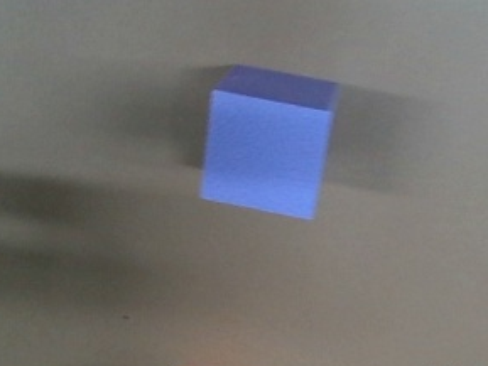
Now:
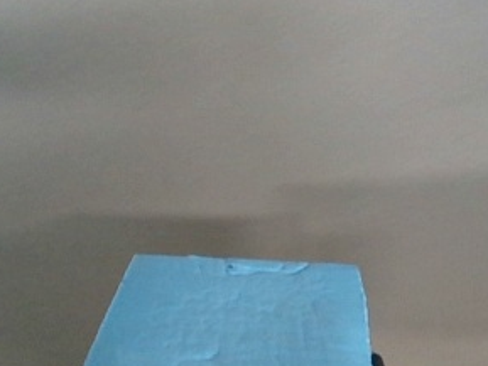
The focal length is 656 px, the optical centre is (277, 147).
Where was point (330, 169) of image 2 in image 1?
[39, 167]
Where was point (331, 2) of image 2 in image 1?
[45, 81]
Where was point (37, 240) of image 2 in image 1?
out of view
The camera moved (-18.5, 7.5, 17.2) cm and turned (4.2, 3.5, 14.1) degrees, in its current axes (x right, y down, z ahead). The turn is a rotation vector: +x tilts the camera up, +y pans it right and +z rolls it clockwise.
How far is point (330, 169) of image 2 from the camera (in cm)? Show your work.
Same point in image 1: (39, 167)
Lens distortion: small
Corrected for the turn = (39, 167) rotated by (-4.2, -3.5, -14.1) degrees = (9, 280)
Parallax in x = 9 - 330 = -321 px
Pixels from centre = 9 - 277 = -268 px
Depth = (focal length × move right - pixels from centre × move ahead) / parallax = (656 × (-18.5) - (-268) × 17.2) / (-321) = (-12136 - (-4609.6)) / (-321) = -7526.4 / (-321) = 23.4 cm
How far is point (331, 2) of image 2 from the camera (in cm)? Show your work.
Same point in image 1: (45, 81)
Lens distortion: small
Corrected for the turn = (45, 81) rotated by (-4.2, -3.5, -14.1) degrees = (-4, 193)
Parallax in x = -4 - 331 = -335 px
Pixels from centre = -4 - 277 = -281 px
Depth = (focal length × move right - pixels from centre × move ahead) / parallax = (656 × (-18.5) - (-281) × 17.2) / (-335) = (-12136 - (-4833.2)) / (-335) = -7302.8 / (-335) = 21.8 cm
